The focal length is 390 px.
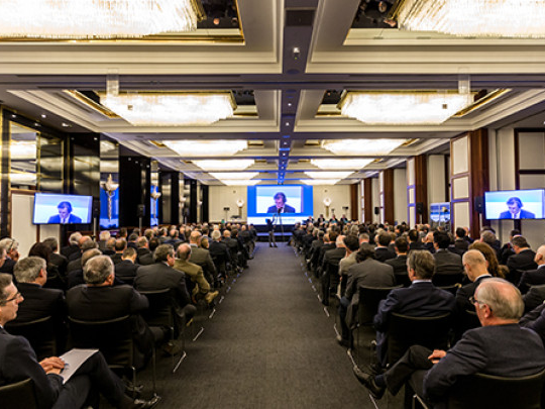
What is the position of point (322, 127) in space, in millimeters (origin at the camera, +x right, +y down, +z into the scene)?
(1272, -1947, 9757)

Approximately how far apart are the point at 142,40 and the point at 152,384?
4202mm

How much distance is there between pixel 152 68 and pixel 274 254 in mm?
9362

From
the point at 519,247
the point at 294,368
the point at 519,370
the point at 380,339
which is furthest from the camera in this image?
the point at 519,247

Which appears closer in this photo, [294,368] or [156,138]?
[294,368]

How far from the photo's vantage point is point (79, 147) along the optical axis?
955 centimetres

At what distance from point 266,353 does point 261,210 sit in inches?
804

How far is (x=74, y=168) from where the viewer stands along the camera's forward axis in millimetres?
9417

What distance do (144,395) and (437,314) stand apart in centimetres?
238

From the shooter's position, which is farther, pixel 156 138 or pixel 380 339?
pixel 156 138

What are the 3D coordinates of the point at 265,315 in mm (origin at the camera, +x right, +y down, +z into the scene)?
(-93, 1616, 5607)

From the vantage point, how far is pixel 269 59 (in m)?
5.54

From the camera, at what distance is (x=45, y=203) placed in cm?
788

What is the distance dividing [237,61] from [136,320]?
4.02 meters

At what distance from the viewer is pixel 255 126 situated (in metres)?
9.55

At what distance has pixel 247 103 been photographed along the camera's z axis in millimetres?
8969

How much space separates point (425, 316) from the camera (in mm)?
2666

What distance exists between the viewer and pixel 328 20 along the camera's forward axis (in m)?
4.53

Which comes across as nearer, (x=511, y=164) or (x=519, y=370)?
(x=519, y=370)

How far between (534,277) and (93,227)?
9366mm

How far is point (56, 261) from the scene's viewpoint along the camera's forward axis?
196 inches

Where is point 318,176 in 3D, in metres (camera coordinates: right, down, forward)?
(2.39, -1.46, 19.92)

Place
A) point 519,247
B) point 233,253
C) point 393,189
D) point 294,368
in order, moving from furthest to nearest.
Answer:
point 393,189 > point 233,253 > point 519,247 > point 294,368
